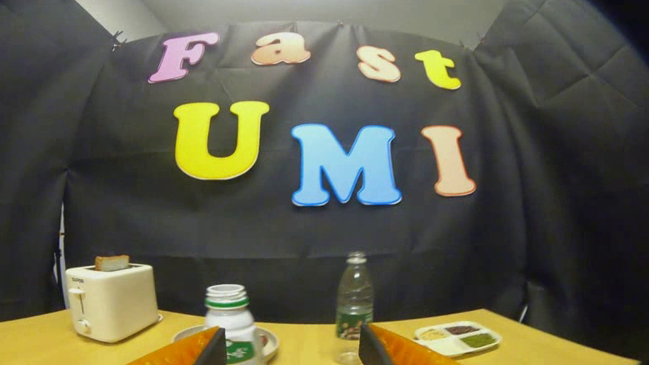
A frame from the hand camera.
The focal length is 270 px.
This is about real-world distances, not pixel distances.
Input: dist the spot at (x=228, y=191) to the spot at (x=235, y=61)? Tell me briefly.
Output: Approximately 24.8 inches.
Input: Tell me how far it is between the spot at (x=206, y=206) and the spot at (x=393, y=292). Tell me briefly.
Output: 26.2 inches
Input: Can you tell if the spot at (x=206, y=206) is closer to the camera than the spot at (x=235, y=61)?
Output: yes
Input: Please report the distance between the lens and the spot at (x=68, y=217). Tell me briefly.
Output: Depth: 26.5 inches.
